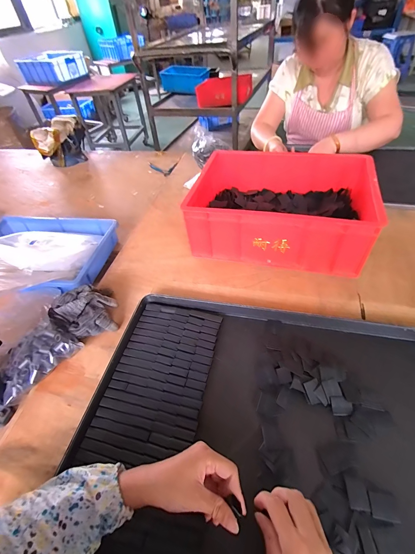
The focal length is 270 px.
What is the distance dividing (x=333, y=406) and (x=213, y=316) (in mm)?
251

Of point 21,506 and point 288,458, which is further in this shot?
point 288,458

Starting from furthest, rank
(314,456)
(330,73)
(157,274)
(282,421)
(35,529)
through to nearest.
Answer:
(330,73), (157,274), (282,421), (314,456), (35,529)

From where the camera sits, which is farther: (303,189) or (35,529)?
(303,189)

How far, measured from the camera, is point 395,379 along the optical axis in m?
0.44

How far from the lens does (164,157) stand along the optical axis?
3.835ft

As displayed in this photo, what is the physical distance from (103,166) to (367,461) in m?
1.28

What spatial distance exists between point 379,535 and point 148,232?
0.73 meters

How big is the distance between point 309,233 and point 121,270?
0.45 meters

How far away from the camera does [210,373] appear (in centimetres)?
46.6

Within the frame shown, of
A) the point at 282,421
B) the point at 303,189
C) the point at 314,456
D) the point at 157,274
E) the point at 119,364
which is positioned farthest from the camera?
the point at 303,189

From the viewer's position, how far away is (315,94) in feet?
3.32

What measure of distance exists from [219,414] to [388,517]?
0.763 ft

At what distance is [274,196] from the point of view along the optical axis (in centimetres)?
75.7

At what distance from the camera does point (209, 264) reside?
668mm

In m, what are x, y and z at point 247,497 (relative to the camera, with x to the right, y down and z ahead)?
(0.053, 0.289, 0.358)

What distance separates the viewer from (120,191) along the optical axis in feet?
3.31

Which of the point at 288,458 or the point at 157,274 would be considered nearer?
the point at 288,458

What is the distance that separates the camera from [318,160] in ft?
2.31

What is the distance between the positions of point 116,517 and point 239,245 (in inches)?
19.73

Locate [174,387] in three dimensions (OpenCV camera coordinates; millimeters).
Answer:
(-54, 182, 451)

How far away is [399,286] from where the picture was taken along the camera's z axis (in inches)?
22.52

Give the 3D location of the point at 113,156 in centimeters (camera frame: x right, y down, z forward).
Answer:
(-41.9, -53.6, 122.2)
